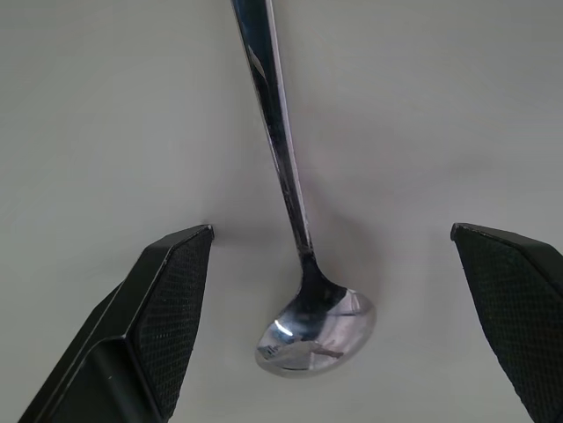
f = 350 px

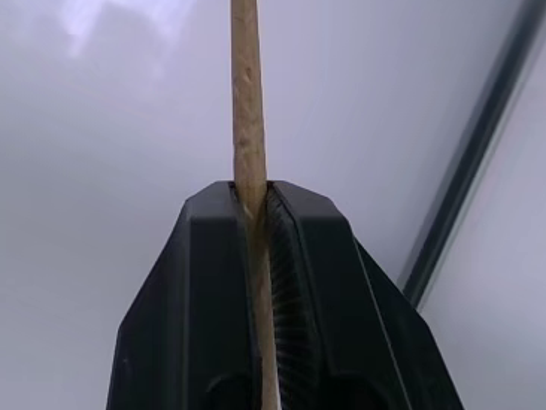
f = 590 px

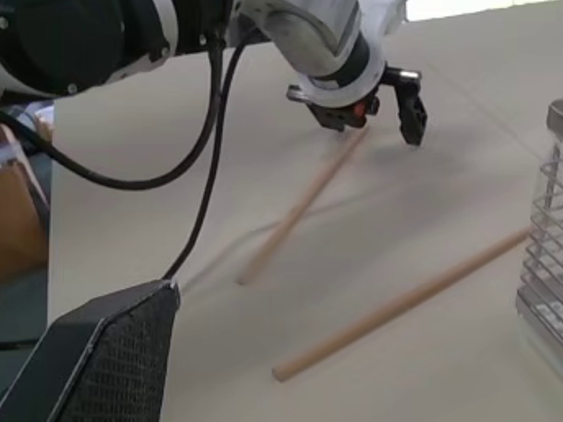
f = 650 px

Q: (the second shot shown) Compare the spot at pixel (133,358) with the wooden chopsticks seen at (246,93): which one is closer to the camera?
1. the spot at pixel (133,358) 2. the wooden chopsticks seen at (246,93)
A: 1. the spot at pixel (133,358)
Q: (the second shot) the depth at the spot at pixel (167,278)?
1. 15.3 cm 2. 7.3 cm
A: 2. 7.3 cm
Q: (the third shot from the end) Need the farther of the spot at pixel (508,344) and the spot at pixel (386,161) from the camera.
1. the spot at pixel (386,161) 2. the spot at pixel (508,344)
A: 1. the spot at pixel (386,161)
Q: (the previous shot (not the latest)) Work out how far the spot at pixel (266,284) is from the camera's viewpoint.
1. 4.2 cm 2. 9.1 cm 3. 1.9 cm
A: 2. 9.1 cm
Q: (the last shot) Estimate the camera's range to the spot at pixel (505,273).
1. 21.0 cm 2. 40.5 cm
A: 2. 40.5 cm
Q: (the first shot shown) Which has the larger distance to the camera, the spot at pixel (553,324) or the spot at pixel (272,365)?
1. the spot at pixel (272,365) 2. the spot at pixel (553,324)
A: 1. the spot at pixel (272,365)
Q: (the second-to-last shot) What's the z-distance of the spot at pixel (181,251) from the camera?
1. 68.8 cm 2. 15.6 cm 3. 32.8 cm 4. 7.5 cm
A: 4. 7.5 cm
